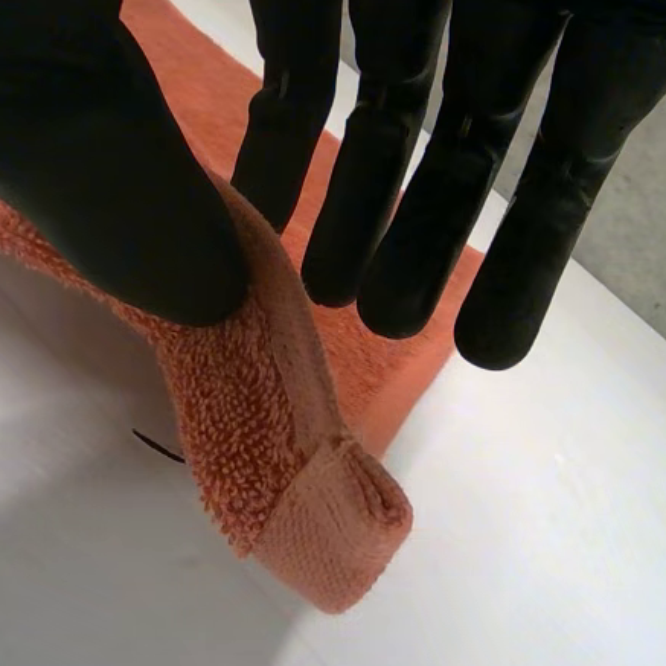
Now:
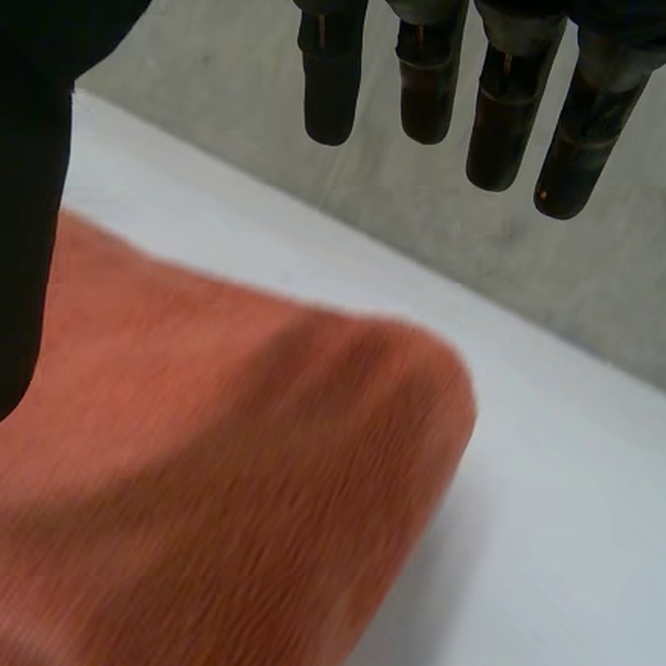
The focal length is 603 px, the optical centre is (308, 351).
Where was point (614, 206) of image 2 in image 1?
[661, 126]
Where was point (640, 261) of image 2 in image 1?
out of view
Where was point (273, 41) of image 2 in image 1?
out of view
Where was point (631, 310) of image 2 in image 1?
[646, 239]
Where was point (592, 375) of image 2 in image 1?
[588, 294]
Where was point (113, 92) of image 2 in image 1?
out of view
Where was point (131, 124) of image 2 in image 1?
out of view
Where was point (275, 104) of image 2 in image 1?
out of view
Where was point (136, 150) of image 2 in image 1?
out of view
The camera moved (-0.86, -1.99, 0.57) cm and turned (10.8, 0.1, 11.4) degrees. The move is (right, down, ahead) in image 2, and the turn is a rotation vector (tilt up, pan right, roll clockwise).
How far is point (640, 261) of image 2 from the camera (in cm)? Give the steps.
Match in image 1: out of view, so can't triangulate
Depth by eye ≈ 55.8 cm
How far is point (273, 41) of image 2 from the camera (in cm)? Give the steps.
Match in image 1: out of view, so can't triangulate
Depth by eye ≈ 67.8 cm
